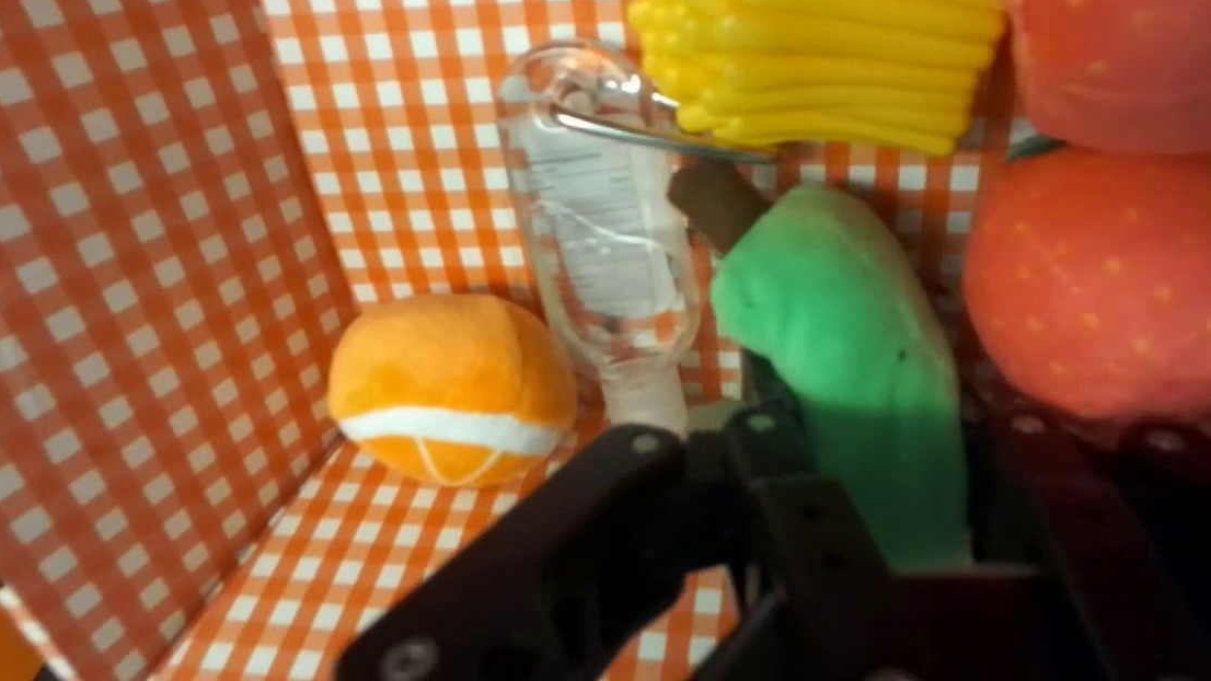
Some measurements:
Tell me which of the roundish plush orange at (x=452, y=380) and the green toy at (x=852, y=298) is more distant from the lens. roundish plush orange
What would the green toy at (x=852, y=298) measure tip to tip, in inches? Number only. 3.2
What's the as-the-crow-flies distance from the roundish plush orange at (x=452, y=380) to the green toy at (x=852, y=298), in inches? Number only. 3.6
